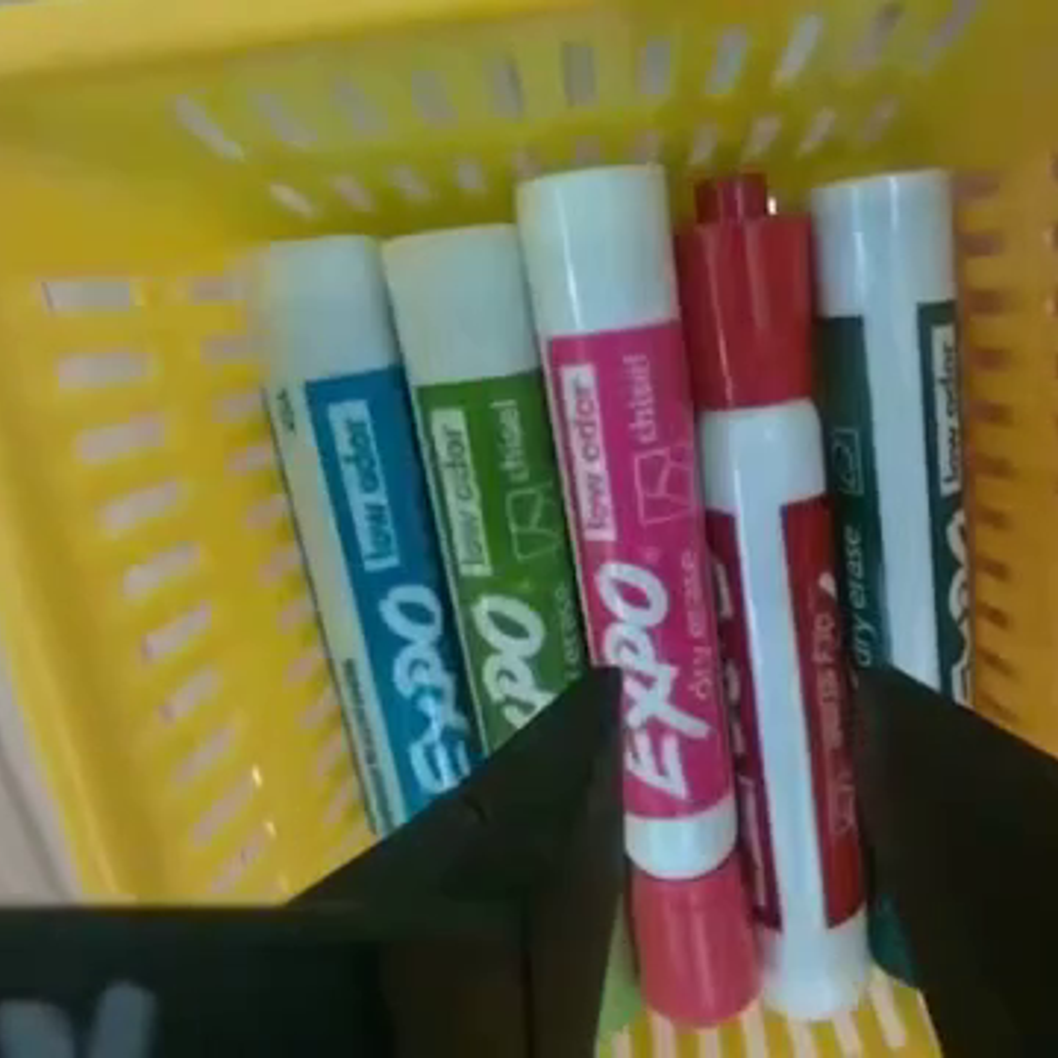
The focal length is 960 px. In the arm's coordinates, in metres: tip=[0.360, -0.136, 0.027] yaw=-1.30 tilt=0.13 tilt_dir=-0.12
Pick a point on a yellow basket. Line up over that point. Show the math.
Yellow basket: pixel (101, 142)
Where the gripper would land: (727, 657)
Gap right in the picture ≈ -0.060 m
Gap up in the picture ≈ 0.058 m
Picture right, in the arm's axes = (cos(yaw), sin(yaw)) = (cos(-1.30), sin(-1.30)) = (0.267, -0.964)
Picture up, in the arm's axes = (-sin(yaw), cos(yaw)) = (0.964, 0.267)
Move = gap right * picture right + gap up * picture up = -0.060 * (0.267, -0.964) + 0.058 * (0.964, 0.267) = (0.040, 0.073) m
New position = tip + move = (0.360, -0.136) + (0.040, 0.073) = (0.400, -0.063) m
Length of the move = sqrt(0.040^2 + 0.073^2) = 0.083 m
Lined up before the move (within 0.02 m)? 0.083 >= 0.02, so no
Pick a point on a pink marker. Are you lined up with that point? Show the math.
Pink marker: pixel (592, 216)
Where the gripper would land: (727, 657)
Gap right in the picture ≈ -0.016 m
Gap up in the picture ≈ 0.053 m
Picture right, in the arm's axes = (cos(yaw), sin(yaw)) = (cos(-1.30), sin(-1.30)) = (0.267, -0.964)
Picture up, in the arm's axes = (-sin(yaw), cos(yaw)) = (0.964, 0.267)
Move = gap right * picture right + gap up * picture up = -0.016 * (0.267, -0.964) + 0.053 * (0.964, 0.267) = (0.047, 0.030) m
New position = tip + move = (0.360, -0.136) + (0.047, 0.030) = (0.407, -0.106) m
Length of the move = sqrt(0.047^2 + 0.030^2) = 0.056 m
Lined up (within 0.02 m)? 0.056 >= 0.02, so no
